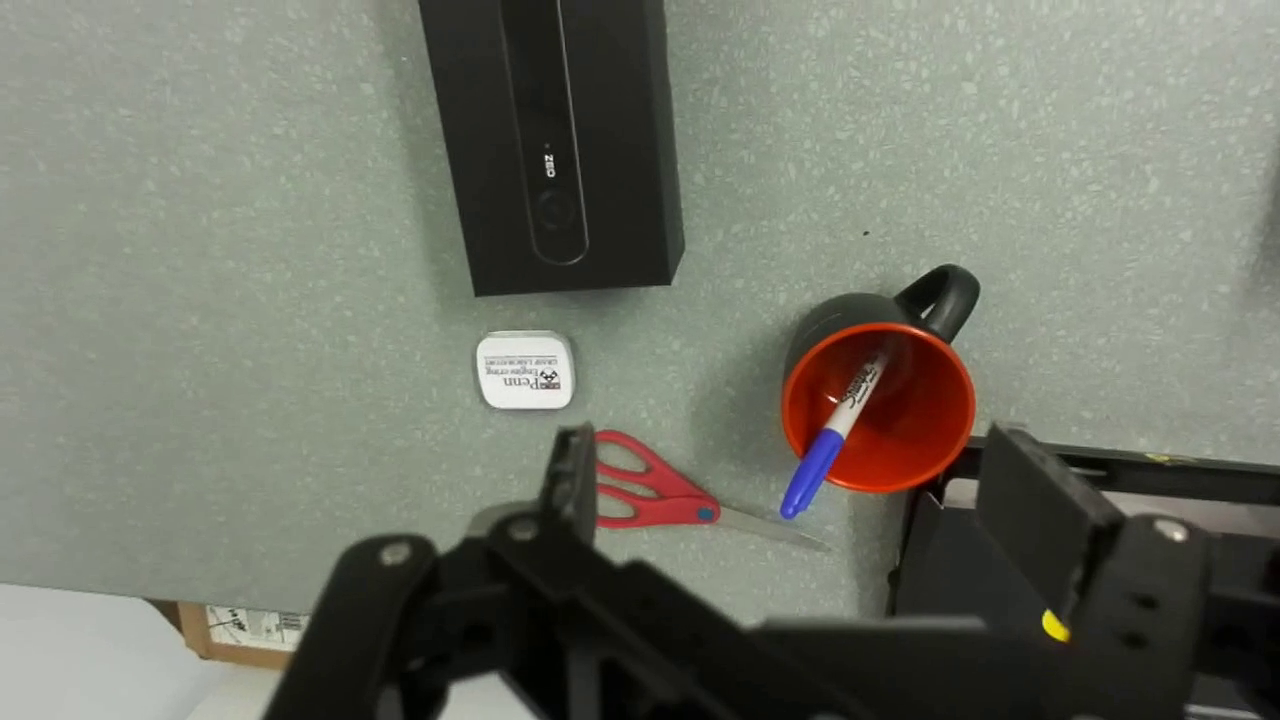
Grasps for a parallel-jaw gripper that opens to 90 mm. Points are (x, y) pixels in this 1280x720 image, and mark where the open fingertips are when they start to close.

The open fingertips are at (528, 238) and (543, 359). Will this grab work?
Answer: No

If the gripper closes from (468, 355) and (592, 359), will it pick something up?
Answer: Yes

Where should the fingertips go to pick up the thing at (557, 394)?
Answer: [[523, 313], [537, 415]]

